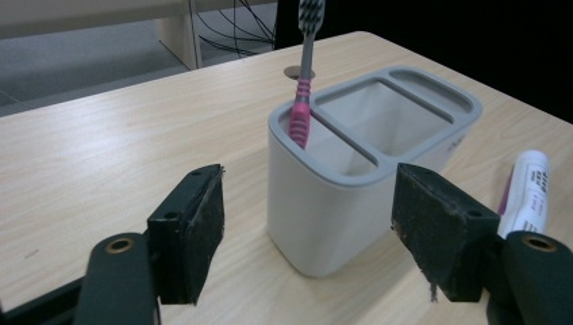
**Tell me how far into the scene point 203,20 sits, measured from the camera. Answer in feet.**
Approximately 6.8 ft.

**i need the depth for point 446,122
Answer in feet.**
Approximately 0.7 ft.

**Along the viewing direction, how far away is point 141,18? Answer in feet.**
Approximately 4.4 ft.

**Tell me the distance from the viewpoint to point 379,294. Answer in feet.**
Approximately 0.7 ft.

